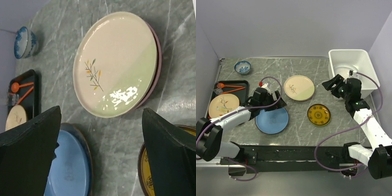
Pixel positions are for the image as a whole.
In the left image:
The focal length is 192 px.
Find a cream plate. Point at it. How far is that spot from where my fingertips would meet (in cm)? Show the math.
Where the fingertips would meet: pixel (100, 111), depth ≈ 14.9 cm
Cream plate: pixel (115, 64), depth ≈ 37.2 cm
Ahead = object depth - fingertip depth = 37.2 - 14.9 = 22.3 cm
Right of the fingertips ≈ 2.3 cm
Down from the fingertips ≈ -6.4 cm
Distance = √(ahead² + right² + down²) = √(22.3² + 2.3² + (-6.4)²) = 23.3 cm
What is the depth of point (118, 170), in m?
0.386
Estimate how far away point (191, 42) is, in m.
0.313
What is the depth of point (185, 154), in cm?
6.4
